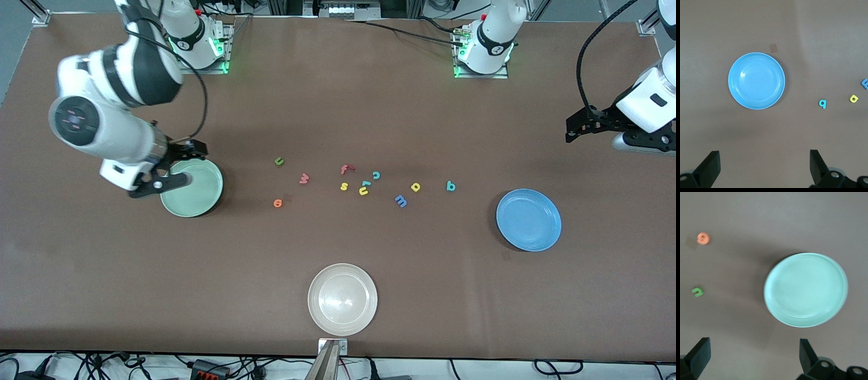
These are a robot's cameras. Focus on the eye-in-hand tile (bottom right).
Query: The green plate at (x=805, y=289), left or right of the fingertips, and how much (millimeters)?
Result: 114 mm to the right, approximately.
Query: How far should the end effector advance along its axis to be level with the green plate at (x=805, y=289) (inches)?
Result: 9 in along the approach axis.
